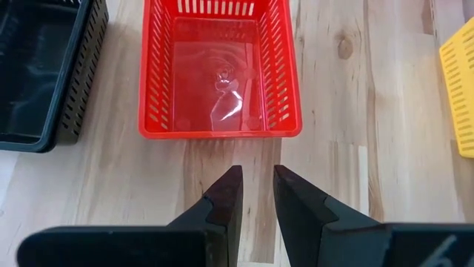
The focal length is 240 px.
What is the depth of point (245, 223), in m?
0.205
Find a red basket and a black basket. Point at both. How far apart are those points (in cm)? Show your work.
Red basket: at (219, 92), depth ≈ 23.0 cm
Black basket: at (52, 29), depth ≈ 22.2 cm
Gap in the image plane ≈ 16.6 cm
Depth gap = 23.0 − 22.2 = 0.8 cm
Distance = √(gap in the image plane² + depth gap²) = √(16.6² + 0.8²) = 16.6 cm
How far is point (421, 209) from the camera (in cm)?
22.7
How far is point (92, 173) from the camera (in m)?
0.201
